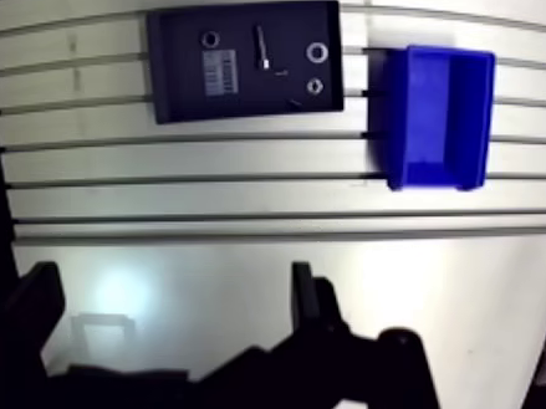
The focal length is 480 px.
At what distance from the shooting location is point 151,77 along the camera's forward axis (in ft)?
1.63

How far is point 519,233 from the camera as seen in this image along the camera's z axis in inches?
23.55

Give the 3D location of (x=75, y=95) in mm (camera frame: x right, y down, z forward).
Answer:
(-236, -133, 528)

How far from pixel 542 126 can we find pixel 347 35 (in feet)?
0.95

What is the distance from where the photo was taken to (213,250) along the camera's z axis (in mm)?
590

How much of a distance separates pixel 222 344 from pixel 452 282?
32.8 cm

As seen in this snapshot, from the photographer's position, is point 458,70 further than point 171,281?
No

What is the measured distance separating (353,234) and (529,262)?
0.27 m

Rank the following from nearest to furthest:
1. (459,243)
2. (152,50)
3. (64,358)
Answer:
1. (152,50)
2. (459,243)
3. (64,358)

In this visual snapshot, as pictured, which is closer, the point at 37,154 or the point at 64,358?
the point at 37,154

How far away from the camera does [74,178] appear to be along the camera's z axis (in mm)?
562

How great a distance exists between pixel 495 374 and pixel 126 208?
618 mm

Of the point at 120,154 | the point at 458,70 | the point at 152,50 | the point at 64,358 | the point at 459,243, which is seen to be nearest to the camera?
the point at 152,50

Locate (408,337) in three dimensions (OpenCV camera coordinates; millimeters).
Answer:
(35, 34, 117)

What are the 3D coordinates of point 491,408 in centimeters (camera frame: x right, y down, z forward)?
(38.0, 34.8, 70.5)

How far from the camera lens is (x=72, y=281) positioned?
59.9 cm

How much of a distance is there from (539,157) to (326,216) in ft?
1.00

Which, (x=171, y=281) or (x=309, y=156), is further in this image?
(x=171, y=281)

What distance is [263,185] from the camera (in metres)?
0.57

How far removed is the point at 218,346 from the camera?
633 millimetres

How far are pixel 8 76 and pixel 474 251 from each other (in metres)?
0.65

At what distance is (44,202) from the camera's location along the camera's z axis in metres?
0.57

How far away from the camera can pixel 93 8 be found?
495 millimetres
